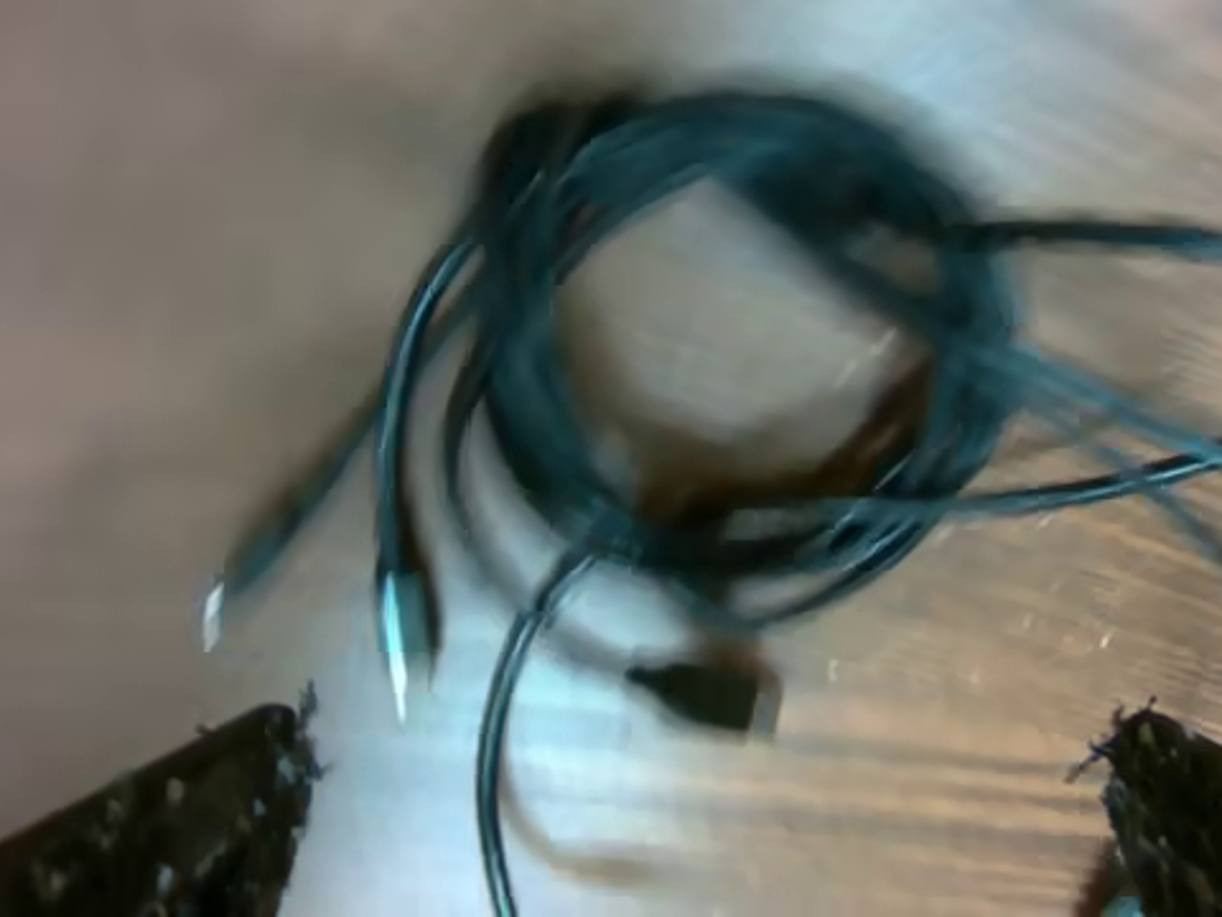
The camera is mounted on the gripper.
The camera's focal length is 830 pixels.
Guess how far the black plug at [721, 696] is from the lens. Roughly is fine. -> About 0.20 m.
